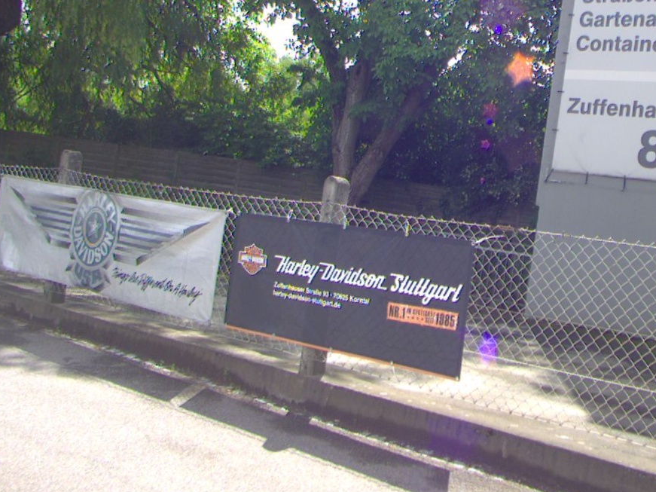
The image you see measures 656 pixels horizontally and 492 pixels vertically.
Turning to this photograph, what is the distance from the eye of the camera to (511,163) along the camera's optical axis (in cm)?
1749

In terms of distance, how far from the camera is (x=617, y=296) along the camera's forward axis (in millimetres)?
8799

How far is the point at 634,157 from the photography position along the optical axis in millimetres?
8721

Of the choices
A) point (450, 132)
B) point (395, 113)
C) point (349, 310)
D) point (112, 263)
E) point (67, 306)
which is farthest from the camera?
point (450, 132)

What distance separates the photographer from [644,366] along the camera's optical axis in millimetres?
6829

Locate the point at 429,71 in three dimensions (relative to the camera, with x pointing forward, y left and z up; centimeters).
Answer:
(1626, -224, 373)

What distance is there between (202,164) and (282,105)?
3.60m

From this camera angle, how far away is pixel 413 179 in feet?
63.3

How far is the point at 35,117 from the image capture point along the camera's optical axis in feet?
77.0

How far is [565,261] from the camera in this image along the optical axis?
365 inches

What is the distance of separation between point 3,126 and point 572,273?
19.2 metres

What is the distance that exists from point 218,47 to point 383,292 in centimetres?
1958

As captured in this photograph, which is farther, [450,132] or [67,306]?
[450,132]

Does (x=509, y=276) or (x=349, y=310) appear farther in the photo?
(x=509, y=276)

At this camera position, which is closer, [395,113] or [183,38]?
[395,113]

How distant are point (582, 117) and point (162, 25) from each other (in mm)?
15094

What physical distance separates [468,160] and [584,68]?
7385 millimetres

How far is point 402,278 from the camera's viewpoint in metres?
4.57

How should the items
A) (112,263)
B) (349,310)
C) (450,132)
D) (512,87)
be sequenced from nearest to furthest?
(349,310), (112,263), (512,87), (450,132)

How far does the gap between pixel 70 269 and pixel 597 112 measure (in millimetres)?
6248

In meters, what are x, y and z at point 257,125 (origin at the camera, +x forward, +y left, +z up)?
(18.66, 1.62, 2.83)

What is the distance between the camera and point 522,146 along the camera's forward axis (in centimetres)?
1778

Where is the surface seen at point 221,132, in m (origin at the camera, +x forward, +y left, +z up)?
(19.26, 2.54, 2.73)
